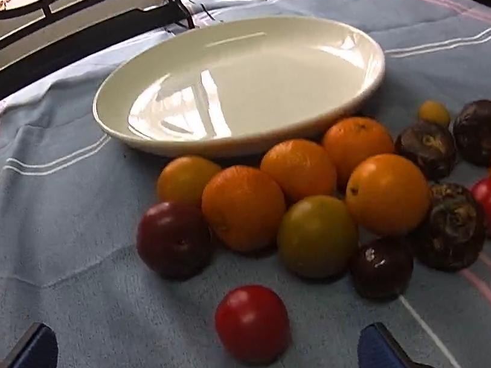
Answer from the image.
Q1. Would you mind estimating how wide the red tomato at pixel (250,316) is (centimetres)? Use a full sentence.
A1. To fit around the red tomato at pixel (250,316), the fingers should spread 3 centimetres.

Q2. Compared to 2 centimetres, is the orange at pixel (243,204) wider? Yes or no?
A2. yes

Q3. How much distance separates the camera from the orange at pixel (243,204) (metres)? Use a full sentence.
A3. The orange at pixel (243,204) lies at roughly 0.18 metres from the camera.

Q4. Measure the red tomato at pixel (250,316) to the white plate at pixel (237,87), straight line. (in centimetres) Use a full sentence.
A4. The Euclidean distance from the red tomato at pixel (250,316) to the white plate at pixel (237,87) measures 24 centimetres.

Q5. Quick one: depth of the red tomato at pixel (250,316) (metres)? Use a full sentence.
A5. In this image, the depth of the red tomato at pixel (250,316) is roughly 0.14 metres.

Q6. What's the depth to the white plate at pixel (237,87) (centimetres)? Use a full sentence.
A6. From where the picture was taken, the white plate at pixel (237,87) is about 32 centimetres away.

